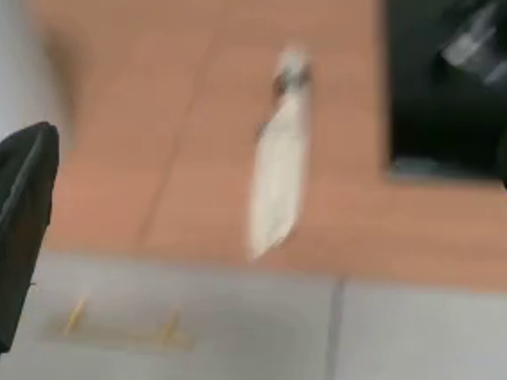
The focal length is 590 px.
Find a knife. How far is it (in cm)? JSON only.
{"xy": [280, 176], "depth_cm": 49.3}
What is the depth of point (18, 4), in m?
0.46
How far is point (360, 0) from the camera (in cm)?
72.0
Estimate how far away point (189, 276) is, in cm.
48.9
